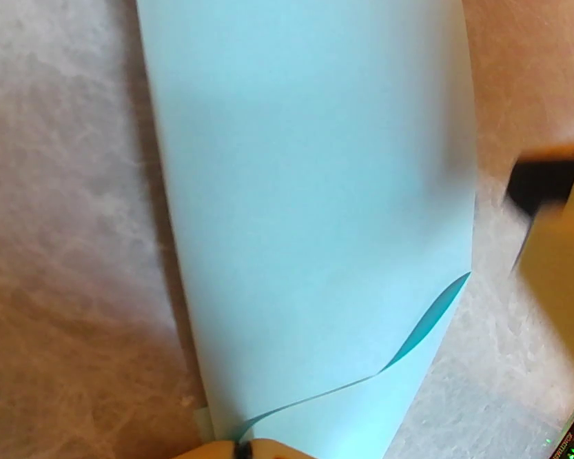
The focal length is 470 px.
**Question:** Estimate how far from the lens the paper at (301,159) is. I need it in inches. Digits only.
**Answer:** 3.5

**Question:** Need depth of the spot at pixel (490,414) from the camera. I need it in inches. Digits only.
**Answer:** 7.1

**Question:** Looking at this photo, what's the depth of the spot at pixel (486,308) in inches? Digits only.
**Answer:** 6.0

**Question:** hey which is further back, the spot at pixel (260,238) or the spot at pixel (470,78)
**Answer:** spot at pixel (470,78)

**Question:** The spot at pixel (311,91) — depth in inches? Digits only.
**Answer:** 3.4

